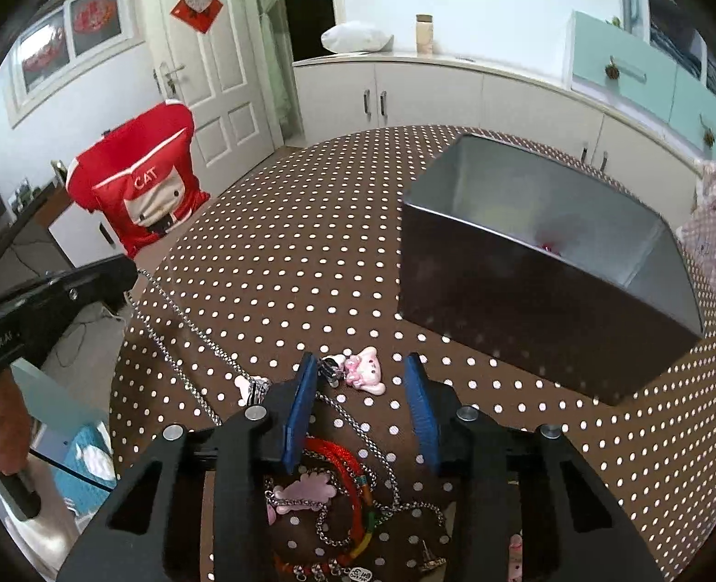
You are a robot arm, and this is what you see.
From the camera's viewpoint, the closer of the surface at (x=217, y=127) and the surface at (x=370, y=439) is the surface at (x=370, y=439).
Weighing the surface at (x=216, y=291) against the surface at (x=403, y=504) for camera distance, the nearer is the surface at (x=403, y=504).
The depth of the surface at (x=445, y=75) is 64.9cm.
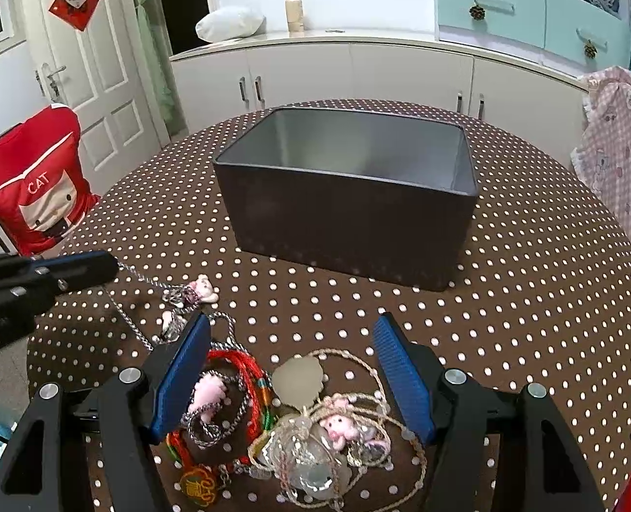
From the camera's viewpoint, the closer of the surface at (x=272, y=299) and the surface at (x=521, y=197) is the surface at (x=272, y=299).
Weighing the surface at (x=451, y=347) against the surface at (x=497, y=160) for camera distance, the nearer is the surface at (x=451, y=347).
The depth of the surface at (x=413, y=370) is 8.1cm.
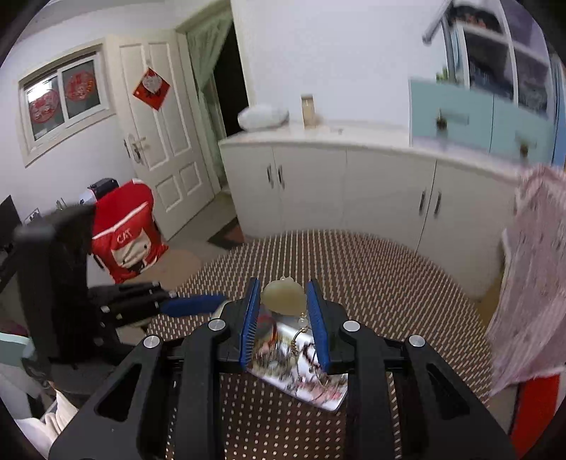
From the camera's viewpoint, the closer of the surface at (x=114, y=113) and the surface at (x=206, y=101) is the surface at (x=114, y=113).
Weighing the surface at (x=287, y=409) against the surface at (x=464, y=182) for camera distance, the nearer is the surface at (x=287, y=409).
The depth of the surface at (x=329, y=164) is 90.8cm.
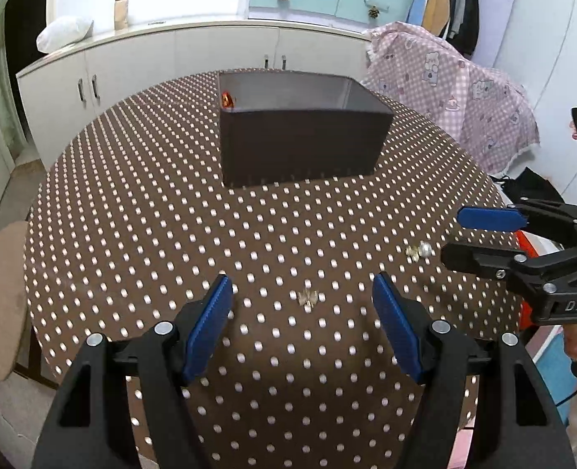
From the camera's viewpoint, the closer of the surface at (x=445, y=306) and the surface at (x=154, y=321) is the surface at (x=154, y=321).
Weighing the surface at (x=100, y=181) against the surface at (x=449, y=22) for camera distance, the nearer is the surface at (x=100, y=181).
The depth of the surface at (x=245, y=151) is 17.2cm.
